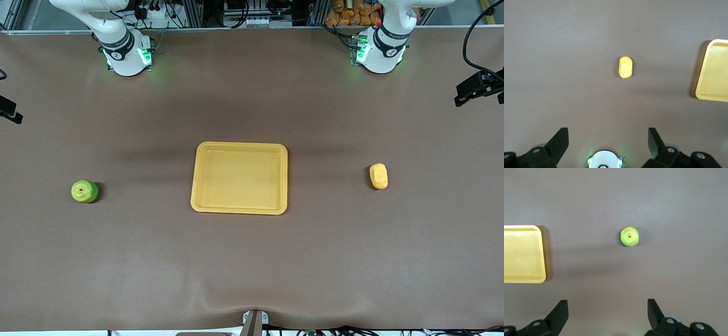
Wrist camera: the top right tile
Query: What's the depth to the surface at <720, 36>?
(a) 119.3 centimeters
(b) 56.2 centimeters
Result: (b)
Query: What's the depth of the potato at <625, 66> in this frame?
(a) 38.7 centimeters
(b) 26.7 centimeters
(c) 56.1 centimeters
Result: (c)
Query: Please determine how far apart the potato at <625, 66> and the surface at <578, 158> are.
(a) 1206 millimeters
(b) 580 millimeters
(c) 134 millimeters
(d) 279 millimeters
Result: (b)
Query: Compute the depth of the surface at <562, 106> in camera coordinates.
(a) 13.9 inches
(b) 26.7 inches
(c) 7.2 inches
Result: (b)
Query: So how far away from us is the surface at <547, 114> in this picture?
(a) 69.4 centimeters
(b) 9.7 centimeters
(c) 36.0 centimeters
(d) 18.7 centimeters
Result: (a)
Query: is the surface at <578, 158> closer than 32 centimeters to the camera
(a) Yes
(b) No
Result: (b)
